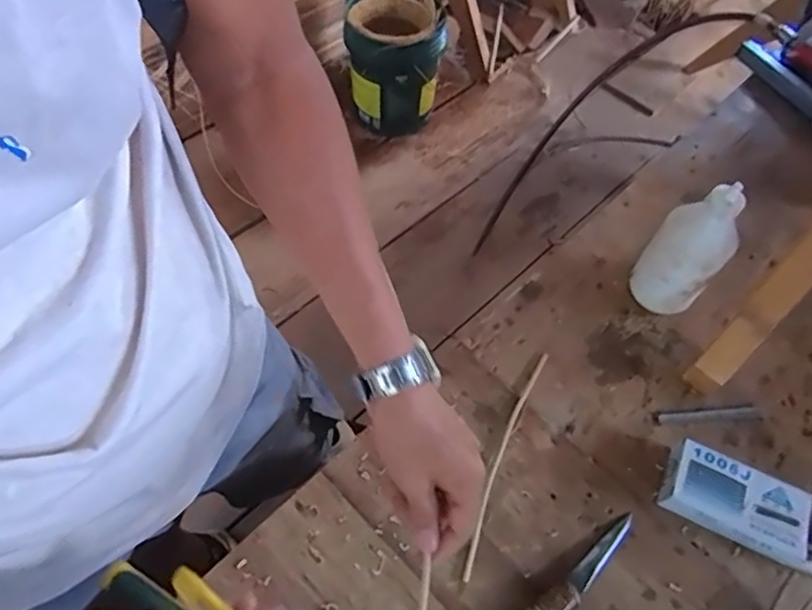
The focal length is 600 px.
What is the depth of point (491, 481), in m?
0.569
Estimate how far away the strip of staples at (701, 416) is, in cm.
61.5
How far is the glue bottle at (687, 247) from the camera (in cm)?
62.7
